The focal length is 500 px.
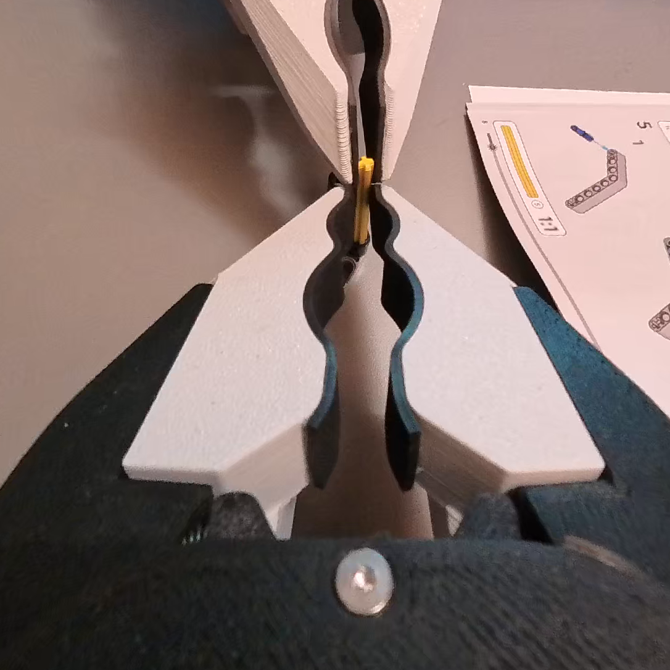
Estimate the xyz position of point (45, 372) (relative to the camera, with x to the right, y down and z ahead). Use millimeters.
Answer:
(-87, 9, 162)

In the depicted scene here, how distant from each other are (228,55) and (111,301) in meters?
0.116

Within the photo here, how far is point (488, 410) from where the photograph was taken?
7.4 centimetres

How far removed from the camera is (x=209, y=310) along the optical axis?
0.091 meters

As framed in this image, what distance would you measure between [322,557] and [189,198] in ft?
0.498

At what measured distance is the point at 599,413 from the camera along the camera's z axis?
0.072 metres

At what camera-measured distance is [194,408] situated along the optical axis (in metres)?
0.076

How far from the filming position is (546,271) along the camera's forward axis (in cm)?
15.5

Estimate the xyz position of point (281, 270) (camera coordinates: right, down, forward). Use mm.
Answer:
(-10, -14, 98)

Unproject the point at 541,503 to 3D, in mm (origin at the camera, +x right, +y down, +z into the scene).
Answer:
(25, 19, 64)

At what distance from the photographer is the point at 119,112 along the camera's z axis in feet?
0.613

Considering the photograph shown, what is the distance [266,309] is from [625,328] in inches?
4.36

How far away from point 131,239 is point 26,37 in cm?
10.7

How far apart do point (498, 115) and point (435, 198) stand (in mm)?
53

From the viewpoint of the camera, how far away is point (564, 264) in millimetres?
158

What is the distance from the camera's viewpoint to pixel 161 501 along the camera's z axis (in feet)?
0.219

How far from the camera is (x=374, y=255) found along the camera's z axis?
179 millimetres
